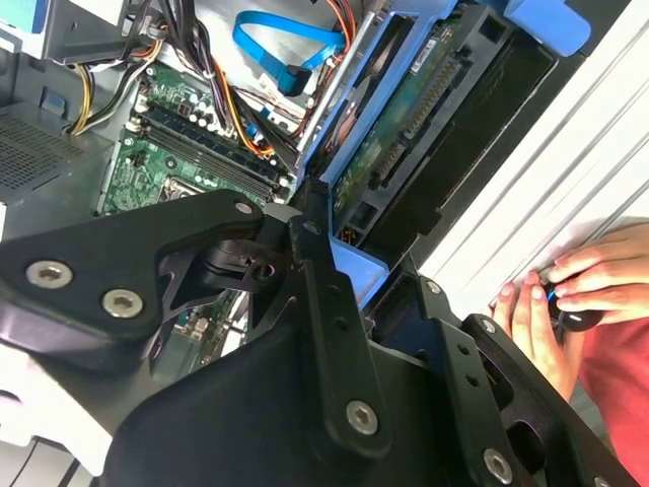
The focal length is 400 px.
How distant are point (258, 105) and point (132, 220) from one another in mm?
267

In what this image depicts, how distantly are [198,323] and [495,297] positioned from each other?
35.8cm

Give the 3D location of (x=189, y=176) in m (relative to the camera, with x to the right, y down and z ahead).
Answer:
(-0.136, -0.065, 0.407)

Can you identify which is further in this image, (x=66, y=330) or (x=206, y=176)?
(x=206, y=176)

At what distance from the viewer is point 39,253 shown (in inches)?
2.75

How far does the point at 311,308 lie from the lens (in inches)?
3.31

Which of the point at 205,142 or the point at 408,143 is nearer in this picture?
the point at 408,143

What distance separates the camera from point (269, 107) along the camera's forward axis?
33.0 cm

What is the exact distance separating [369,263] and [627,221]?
0.444 m

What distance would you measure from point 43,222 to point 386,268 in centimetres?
32.9

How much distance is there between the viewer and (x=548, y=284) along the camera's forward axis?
451mm

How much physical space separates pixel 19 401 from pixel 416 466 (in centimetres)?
7.0

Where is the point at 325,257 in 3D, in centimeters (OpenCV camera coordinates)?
(0.1, 0.4, 10.6)

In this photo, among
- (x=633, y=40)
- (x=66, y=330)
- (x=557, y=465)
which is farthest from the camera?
(x=633, y=40)

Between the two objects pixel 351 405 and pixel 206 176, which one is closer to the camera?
pixel 351 405

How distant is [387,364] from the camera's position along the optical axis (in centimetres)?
9.2

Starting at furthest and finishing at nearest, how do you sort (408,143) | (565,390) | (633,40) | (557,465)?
(565,390) > (633,40) > (408,143) > (557,465)

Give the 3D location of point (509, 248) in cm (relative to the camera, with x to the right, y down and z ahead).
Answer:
(21.2, 0.9, 45.5)

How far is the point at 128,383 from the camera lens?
6.9cm

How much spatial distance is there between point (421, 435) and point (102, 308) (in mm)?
63

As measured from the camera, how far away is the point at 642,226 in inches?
16.35

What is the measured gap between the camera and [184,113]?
14.51 inches

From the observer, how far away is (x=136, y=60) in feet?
1.169
